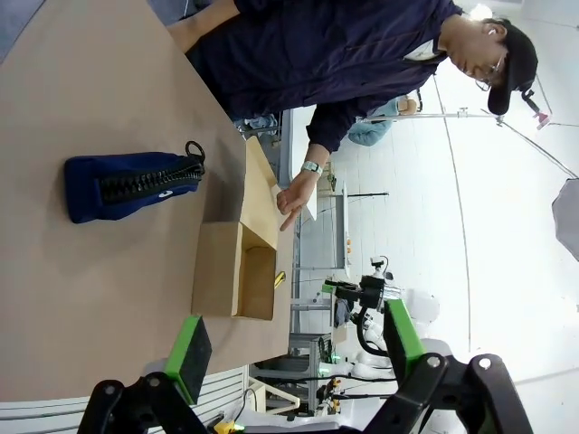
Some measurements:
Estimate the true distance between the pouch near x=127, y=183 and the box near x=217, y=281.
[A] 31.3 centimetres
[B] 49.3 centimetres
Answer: A
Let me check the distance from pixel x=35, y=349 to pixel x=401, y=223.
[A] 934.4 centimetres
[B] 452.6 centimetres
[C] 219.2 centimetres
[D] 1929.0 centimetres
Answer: B
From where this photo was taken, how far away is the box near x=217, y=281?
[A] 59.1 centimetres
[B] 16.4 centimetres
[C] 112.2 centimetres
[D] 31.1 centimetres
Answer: A
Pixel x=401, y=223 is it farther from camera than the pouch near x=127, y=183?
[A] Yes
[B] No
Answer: A
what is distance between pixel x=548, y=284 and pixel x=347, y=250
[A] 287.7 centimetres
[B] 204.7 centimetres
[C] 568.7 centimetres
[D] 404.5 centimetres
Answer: A
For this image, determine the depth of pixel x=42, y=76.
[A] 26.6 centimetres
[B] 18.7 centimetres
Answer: A
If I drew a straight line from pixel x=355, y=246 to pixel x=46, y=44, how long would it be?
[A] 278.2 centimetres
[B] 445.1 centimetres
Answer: B
